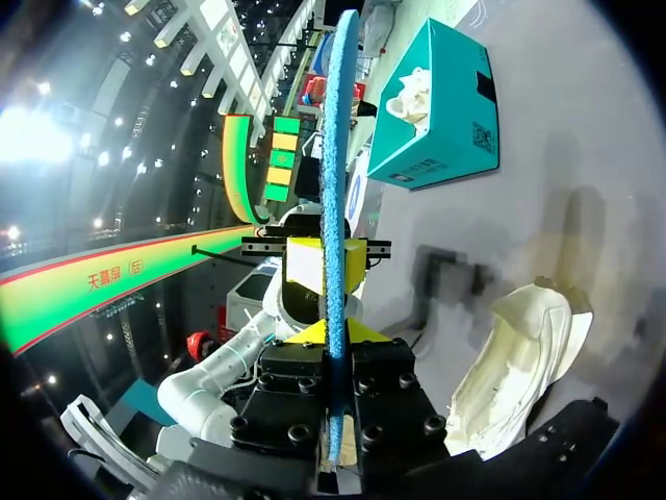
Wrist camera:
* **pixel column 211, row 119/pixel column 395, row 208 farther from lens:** Pixel column 211, row 119
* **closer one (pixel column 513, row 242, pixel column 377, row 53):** Pixel column 513, row 242
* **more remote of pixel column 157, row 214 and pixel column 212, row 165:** Pixel column 212, row 165
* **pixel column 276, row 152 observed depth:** 23.5 ft
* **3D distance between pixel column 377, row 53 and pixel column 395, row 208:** 21.8 ft
